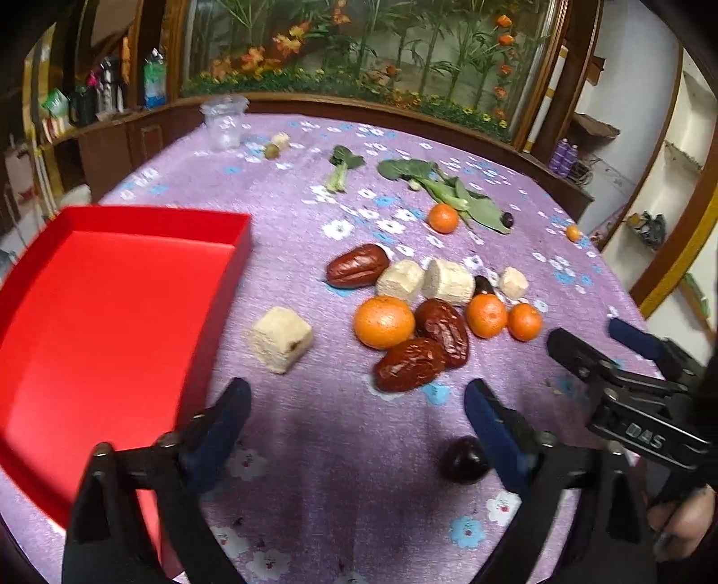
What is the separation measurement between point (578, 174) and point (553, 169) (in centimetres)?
21.2

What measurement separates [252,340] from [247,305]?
0.04 m

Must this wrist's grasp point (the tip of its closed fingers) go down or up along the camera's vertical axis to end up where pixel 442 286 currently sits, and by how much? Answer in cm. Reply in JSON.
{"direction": "up", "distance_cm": 4.7}

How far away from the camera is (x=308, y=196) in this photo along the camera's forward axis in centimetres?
28.5

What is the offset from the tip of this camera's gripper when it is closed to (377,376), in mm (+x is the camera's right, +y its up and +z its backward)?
(11, -5, -17)

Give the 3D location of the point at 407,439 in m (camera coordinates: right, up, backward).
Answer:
(0.027, -0.075, -0.137)

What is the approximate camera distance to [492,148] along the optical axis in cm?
113.3

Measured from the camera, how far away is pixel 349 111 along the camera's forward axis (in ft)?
3.32

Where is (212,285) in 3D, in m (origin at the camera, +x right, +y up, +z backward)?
(-0.105, 0.013, -0.180)

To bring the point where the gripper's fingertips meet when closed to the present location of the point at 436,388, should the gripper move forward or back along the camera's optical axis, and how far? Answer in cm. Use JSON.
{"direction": "forward", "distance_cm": 3.3}

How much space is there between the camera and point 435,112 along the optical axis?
106.5 centimetres

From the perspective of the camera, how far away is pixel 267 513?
0.10m

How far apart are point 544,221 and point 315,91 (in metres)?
1.12

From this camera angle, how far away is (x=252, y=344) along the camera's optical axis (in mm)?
145

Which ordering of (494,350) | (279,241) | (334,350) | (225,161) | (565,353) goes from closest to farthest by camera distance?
(565,353), (334,350), (494,350), (279,241), (225,161)

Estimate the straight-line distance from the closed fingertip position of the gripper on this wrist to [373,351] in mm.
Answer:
44

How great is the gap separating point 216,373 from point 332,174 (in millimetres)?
283

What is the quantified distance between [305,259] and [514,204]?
1.406 feet

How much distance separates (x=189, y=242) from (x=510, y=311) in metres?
0.28

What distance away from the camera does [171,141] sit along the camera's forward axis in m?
0.97

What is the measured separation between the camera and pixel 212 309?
0.13 m

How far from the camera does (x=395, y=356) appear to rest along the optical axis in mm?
150

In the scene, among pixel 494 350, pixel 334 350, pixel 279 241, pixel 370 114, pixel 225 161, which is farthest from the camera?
pixel 370 114

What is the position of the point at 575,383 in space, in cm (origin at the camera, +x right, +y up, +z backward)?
(19.6, -7.3, -18.4)

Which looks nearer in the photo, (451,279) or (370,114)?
(451,279)

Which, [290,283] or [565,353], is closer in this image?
[565,353]
